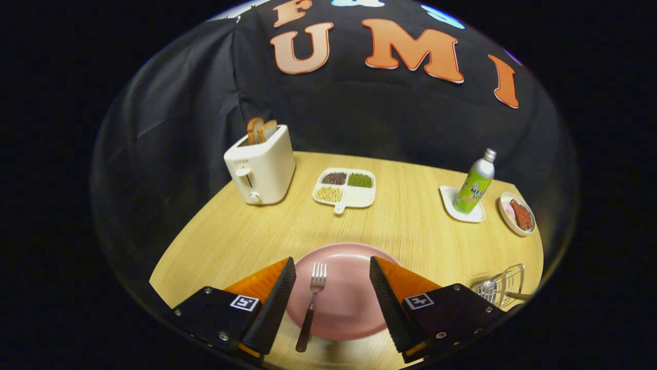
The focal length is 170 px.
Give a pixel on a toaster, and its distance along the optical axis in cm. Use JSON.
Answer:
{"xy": [261, 166], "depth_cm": 32.4}

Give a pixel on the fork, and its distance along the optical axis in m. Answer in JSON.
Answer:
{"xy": [312, 303], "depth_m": 0.209}

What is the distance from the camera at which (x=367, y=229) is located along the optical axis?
0.348 m

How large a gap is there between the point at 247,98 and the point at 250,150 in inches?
23.63

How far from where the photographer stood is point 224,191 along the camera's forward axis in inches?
18.33

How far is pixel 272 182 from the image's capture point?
36.8 centimetres

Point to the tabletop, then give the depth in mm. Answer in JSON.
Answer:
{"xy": [406, 220], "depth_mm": 358}

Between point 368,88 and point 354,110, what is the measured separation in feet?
0.390

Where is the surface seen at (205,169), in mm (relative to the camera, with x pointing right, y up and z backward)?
(-651, 129, -680)

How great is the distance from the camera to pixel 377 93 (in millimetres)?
496

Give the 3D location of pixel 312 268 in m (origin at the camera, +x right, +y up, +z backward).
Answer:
(-0.035, -0.152, -0.262)

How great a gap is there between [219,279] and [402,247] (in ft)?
1.242

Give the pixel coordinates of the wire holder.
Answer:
(500,287)

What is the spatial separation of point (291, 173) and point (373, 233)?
0.313 meters

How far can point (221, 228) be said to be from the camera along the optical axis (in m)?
0.344

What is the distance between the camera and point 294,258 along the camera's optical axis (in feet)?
0.953

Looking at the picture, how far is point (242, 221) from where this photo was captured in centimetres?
36.6

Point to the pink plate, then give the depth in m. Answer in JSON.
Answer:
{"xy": [348, 308], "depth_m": 0.202}

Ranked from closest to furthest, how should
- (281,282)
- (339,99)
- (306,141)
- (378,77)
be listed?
(281,282) < (378,77) < (339,99) < (306,141)

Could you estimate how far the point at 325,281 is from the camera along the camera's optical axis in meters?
0.246

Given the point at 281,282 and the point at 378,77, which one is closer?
the point at 281,282

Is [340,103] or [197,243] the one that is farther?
[340,103]
